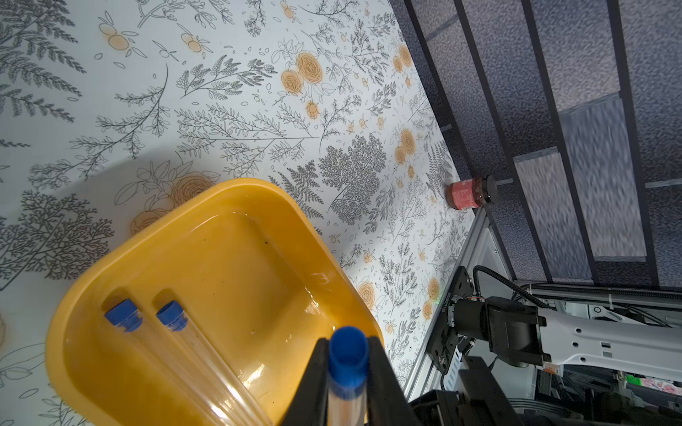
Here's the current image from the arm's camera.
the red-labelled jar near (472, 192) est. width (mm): 54
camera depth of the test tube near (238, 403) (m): 0.218
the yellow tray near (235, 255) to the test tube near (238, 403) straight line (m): 0.125
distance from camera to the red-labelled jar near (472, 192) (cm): 47.1
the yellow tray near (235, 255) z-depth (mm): 233
